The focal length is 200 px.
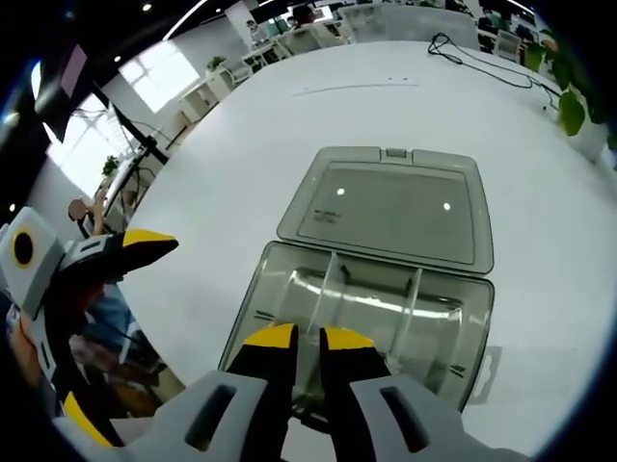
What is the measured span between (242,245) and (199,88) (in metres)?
4.662

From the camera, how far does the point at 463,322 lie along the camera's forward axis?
110 mm

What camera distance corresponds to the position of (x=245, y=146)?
0.338m

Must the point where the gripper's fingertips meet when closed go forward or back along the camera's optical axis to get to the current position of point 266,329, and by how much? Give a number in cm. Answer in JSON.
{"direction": "back", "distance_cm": 2.5}

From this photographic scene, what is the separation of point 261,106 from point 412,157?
16.69 inches

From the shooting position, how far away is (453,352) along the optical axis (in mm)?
102

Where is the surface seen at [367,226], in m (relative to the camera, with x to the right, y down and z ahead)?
(0.044, -0.007, 0.148)

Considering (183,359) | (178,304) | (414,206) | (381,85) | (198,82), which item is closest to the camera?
(414,206)

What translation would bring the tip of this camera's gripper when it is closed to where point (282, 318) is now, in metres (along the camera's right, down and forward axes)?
(-0.026, 0.009, 0.039)

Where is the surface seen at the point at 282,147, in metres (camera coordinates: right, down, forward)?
(-0.040, -0.134, 0.288)

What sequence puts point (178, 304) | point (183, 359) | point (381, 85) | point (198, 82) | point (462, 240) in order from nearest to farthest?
1. point (462, 240)
2. point (183, 359)
3. point (178, 304)
4. point (381, 85)
5. point (198, 82)

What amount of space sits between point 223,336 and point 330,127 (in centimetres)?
30.4

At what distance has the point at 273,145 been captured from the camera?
301 millimetres

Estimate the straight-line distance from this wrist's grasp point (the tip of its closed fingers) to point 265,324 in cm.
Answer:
5.0

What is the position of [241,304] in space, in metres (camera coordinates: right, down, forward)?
(-0.067, 0.068, 0.187)

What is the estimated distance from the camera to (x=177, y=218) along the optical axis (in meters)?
0.317

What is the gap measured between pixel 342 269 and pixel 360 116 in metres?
0.239

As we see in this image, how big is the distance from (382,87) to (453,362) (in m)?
0.426

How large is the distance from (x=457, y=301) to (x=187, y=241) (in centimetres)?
33.5

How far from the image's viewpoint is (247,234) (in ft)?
0.746

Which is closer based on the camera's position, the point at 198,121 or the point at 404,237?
the point at 404,237

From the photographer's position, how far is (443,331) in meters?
0.113

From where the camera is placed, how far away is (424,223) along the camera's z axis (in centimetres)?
13.4

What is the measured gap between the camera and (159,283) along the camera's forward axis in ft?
0.842

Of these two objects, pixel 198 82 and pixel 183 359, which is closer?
pixel 183 359

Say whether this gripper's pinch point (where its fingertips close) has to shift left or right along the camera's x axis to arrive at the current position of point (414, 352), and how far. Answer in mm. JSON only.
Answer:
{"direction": "right", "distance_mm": 71}

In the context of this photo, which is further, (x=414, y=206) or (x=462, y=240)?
(x=414, y=206)
